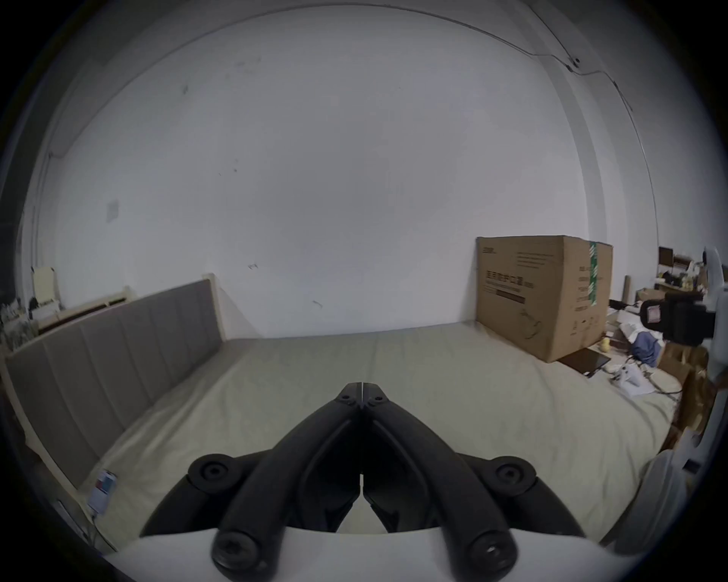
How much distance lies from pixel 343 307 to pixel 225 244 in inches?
29.11

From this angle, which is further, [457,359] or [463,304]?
[463,304]

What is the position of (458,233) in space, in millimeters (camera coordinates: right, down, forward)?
(532, -327, 1113)

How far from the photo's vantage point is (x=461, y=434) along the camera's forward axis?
0.407m

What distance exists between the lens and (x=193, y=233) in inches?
37.80

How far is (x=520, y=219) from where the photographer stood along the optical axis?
1122 mm

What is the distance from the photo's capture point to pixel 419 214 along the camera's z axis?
42.30 inches

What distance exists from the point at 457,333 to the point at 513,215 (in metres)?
0.863

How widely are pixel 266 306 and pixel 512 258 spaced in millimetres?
1262

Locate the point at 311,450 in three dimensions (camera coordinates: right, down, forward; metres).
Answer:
(-0.017, 0.052, 0.057)

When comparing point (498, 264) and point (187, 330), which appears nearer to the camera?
point (187, 330)

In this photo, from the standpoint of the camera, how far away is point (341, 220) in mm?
1046

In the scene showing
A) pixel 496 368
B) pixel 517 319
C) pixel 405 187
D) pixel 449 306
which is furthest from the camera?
pixel 449 306

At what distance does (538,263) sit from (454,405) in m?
0.644

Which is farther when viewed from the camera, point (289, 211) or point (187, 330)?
point (289, 211)

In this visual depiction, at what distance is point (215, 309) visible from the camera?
3.320ft

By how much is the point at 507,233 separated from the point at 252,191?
1.509 m

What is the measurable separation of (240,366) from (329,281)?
1.962 feet

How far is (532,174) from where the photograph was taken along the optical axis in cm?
105.7

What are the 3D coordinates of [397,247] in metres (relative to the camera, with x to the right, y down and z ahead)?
(0.171, -0.230, 1.098)

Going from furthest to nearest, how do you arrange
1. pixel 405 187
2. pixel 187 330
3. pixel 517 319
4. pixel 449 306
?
pixel 449 306 → pixel 405 187 → pixel 517 319 → pixel 187 330

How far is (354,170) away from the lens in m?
0.998

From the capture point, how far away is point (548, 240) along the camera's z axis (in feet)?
1.988
